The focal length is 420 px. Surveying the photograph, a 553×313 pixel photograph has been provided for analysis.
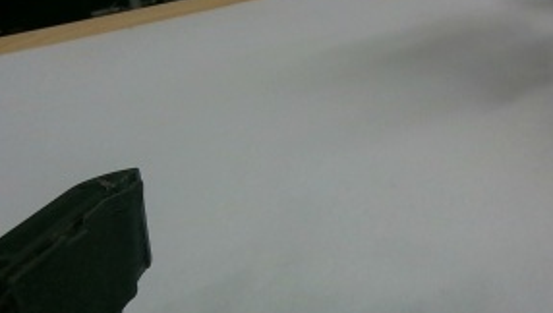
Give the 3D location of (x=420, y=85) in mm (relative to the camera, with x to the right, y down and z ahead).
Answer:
(102, -50, 289)

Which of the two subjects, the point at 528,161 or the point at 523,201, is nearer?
the point at 523,201

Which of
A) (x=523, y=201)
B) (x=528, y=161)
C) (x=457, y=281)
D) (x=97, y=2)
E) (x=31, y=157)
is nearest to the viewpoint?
(x=457, y=281)

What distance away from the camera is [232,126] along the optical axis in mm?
263

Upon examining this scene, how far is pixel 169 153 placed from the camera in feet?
0.808

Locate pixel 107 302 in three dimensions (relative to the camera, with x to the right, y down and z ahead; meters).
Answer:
(-0.030, 0.026, 0.077)

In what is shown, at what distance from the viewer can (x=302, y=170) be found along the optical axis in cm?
22.9

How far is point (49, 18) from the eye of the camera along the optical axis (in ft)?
5.346

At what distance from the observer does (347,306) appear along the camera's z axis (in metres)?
0.165

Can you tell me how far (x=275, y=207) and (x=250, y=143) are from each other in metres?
0.054

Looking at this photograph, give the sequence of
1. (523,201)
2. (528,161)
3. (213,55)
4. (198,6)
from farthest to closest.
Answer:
(198,6)
(213,55)
(528,161)
(523,201)

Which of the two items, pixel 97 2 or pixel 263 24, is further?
pixel 97 2

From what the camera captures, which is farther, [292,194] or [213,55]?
[213,55]

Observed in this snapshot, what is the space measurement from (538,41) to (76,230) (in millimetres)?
376

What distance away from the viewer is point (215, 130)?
262 millimetres

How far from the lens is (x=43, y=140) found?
262 millimetres

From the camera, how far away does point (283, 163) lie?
23.4cm

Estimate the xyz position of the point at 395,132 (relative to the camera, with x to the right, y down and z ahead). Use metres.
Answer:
(0.073, -0.015, 0.250)

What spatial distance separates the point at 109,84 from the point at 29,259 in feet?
0.886

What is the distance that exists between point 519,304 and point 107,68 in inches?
12.14

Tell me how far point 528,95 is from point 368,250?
0.582 feet

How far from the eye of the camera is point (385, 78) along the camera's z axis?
0.980ft

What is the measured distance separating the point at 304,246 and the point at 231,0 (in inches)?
14.49
